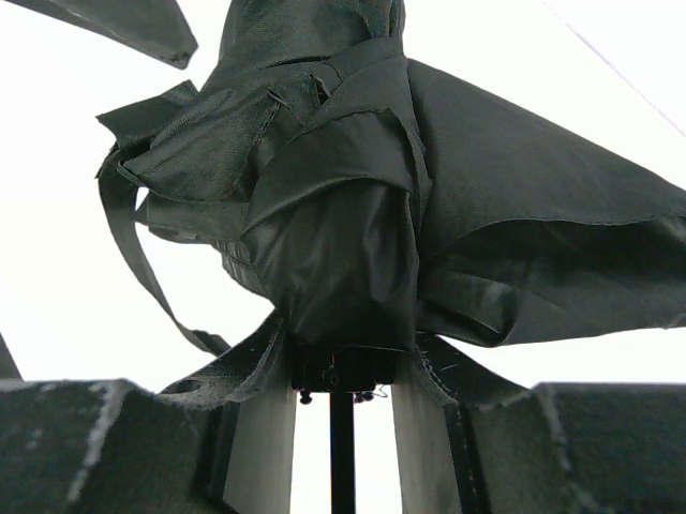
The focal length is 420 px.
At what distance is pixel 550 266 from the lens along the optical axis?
137mm

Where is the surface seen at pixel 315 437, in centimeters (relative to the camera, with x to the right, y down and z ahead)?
(-2.4, 14.9, 34.4)

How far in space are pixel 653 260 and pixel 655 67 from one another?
0.46 m

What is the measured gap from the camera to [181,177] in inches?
5.02

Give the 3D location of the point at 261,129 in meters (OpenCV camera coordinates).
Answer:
(-0.025, -0.040, 0.125)

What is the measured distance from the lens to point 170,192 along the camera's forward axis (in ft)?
0.42

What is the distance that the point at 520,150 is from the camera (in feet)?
0.44

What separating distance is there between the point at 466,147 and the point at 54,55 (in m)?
0.51

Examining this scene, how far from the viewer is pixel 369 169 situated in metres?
0.11

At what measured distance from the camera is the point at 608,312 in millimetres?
140

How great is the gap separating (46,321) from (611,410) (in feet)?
1.39

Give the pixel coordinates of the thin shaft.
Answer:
[343, 459]

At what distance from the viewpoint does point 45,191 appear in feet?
1.30

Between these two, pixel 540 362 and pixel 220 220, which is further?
pixel 540 362

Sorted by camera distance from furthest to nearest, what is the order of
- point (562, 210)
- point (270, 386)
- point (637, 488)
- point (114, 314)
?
point (114, 314) → point (562, 210) → point (270, 386) → point (637, 488)

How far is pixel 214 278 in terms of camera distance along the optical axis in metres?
0.38

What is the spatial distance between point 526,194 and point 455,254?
29 millimetres

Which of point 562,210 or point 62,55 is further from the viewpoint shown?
point 62,55
